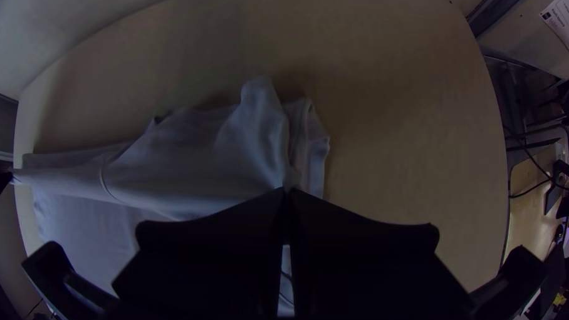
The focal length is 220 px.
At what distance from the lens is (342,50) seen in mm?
209

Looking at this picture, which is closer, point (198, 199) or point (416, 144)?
point (198, 199)

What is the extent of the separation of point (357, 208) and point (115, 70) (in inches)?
14.03

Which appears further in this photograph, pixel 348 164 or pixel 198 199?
pixel 348 164

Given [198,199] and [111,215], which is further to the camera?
[111,215]

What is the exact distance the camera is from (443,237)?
0.197 meters

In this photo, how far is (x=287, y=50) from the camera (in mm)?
210

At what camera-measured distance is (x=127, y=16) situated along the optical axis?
22.1 centimetres

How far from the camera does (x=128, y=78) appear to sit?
0.214 metres

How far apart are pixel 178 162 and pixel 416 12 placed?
35.3cm

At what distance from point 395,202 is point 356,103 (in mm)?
111

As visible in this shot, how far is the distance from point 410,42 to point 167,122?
29.7 centimetres

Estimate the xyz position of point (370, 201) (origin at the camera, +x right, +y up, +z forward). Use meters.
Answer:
(0.086, -0.044, 0.202)

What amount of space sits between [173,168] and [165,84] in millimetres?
110

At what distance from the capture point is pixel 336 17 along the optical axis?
0.211 metres

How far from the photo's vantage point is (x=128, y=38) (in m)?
0.218

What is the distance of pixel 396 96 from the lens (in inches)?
8.08

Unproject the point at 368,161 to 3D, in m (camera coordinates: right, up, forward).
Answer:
(0.084, -0.003, 0.203)

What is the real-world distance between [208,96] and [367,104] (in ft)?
0.547

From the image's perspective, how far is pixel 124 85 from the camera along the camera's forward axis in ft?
0.701

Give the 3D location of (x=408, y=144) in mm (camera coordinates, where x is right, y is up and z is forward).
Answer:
(133, 14, 203)
